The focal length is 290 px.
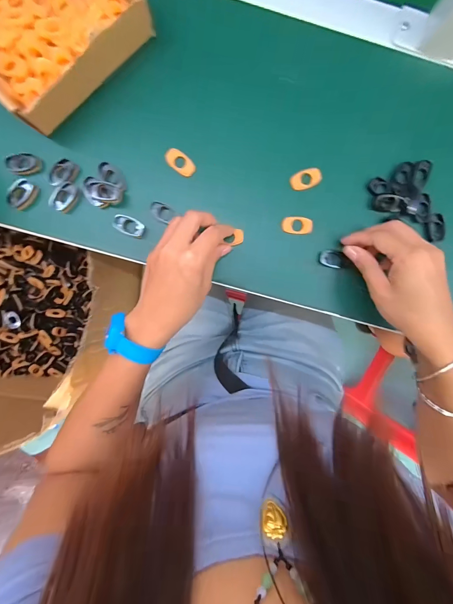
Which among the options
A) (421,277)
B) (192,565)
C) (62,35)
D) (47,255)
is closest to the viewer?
(192,565)

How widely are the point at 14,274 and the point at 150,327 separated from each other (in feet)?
1.38

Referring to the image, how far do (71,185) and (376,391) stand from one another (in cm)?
97.5

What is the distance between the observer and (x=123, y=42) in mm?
283

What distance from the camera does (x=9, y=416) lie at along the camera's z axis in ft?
1.79

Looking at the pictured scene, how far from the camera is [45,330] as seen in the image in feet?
1.92

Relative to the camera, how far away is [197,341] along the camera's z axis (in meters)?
0.48

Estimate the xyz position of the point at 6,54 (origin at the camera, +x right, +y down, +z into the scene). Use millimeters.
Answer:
(-222, -249, 292)

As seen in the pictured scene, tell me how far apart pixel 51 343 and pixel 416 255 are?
0.64 metres

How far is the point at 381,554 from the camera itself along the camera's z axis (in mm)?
159

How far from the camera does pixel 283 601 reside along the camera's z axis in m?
0.15

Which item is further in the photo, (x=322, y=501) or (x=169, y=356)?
(x=169, y=356)

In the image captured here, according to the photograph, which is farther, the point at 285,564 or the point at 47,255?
the point at 47,255

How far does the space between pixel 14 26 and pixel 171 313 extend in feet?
1.08

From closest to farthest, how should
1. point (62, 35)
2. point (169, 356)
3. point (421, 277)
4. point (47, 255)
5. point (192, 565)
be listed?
point (192, 565) < point (421, 277) < point (62, 35) < point (169, 356) < point (47, 255)

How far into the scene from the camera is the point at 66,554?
15.6cm

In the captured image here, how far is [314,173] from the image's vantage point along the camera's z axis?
12.72 inches

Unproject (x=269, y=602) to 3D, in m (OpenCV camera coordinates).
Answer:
(0.022, 0.157, 0.153)

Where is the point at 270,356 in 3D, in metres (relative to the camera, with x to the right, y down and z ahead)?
(0.068, 0.085, 0.457)

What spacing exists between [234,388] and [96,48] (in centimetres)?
39.0

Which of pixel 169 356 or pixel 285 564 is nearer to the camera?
pixel 285 564

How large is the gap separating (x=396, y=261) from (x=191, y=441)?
239 millimetres

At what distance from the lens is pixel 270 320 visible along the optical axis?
0.51 m
